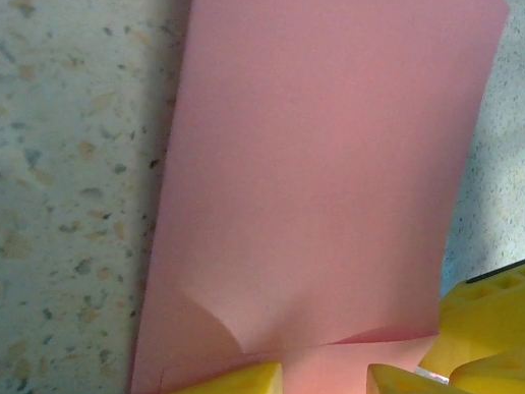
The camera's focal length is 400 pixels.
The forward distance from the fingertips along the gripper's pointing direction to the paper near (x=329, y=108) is 37mm.
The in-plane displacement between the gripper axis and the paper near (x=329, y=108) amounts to 1mm to the right and 57mm up.
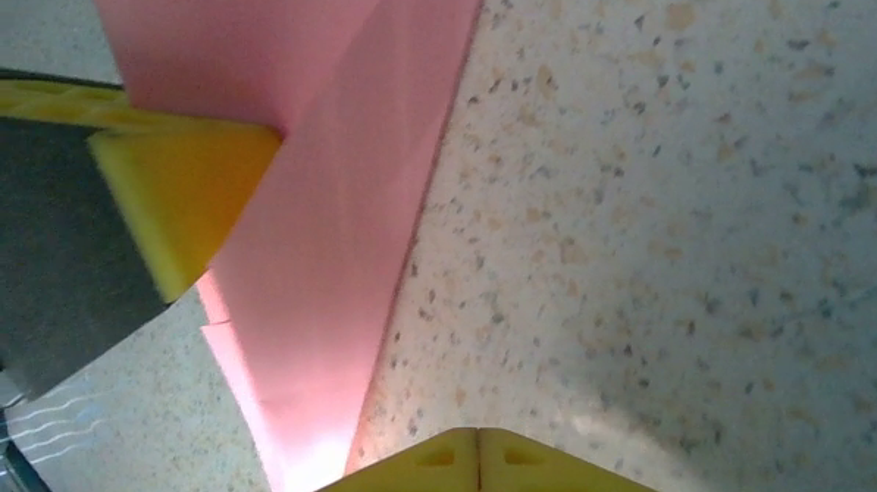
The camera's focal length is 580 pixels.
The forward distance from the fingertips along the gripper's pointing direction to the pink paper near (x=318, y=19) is 61mm.
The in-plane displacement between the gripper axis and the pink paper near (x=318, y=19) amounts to 34mm to the left and 61mm up.
